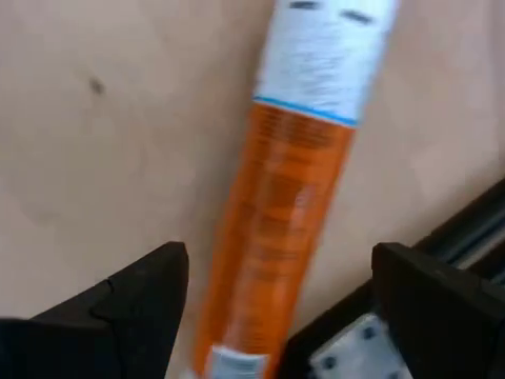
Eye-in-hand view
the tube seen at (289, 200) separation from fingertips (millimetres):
41
